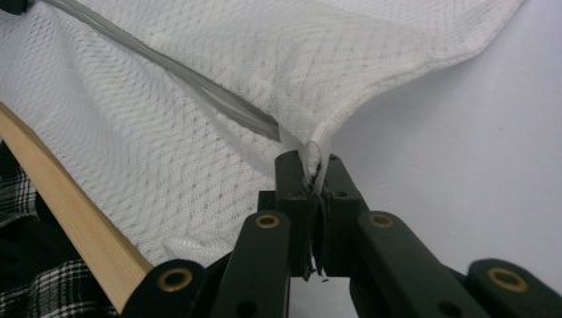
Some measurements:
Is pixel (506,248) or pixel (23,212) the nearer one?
pixel (506,248)
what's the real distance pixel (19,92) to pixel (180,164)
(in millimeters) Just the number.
181
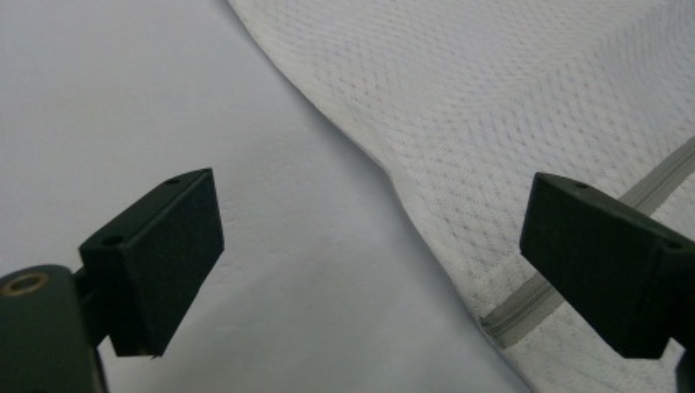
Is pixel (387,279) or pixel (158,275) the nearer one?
pixel (158,275)
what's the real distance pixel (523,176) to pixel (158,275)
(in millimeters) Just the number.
148
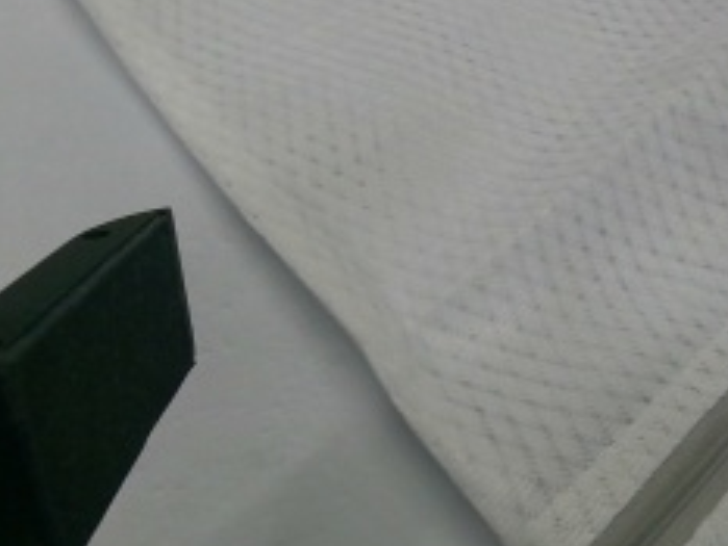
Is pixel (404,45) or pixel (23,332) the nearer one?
pixel (23,332)
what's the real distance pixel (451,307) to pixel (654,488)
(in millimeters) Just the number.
61
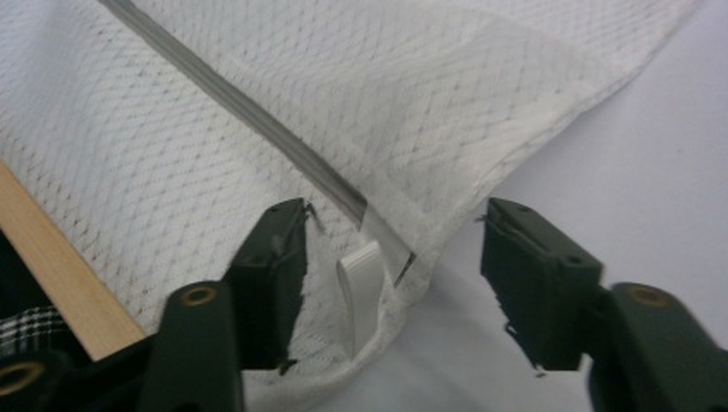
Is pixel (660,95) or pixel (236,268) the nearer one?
pixel (236,268)
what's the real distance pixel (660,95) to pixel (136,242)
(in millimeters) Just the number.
230
